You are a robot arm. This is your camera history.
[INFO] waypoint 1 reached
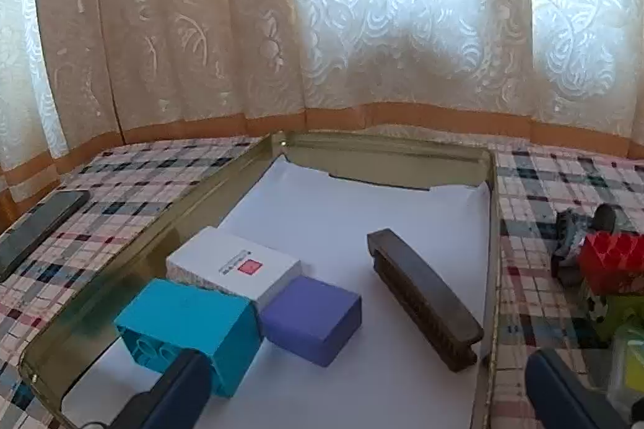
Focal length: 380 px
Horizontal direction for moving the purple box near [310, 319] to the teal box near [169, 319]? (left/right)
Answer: left
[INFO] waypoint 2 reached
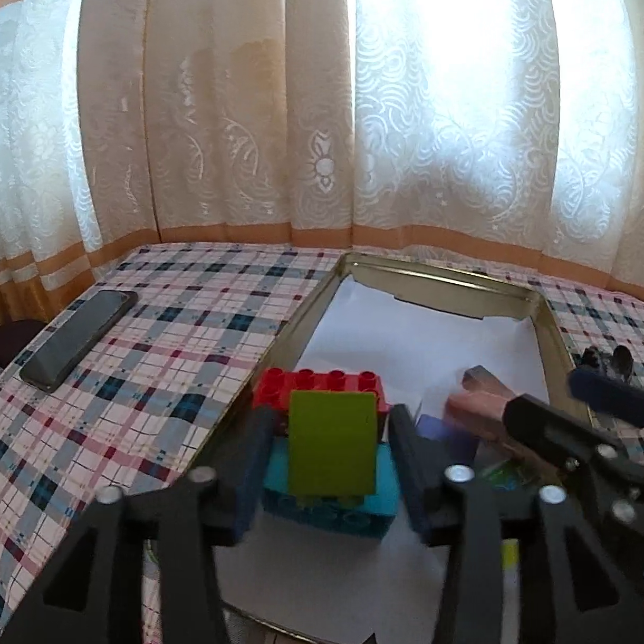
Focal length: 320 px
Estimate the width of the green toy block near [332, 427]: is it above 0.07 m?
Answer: no
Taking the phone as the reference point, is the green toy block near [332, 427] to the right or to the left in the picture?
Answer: right
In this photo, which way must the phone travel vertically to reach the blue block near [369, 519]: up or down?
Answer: down
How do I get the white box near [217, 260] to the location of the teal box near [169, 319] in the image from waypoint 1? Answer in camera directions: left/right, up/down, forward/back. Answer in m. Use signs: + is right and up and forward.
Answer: [-0.007, -0.026, -0.047]
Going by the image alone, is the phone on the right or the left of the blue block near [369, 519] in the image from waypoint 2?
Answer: left
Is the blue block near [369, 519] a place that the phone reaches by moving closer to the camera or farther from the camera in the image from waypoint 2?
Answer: closer
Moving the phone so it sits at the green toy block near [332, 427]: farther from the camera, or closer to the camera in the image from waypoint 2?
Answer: closer
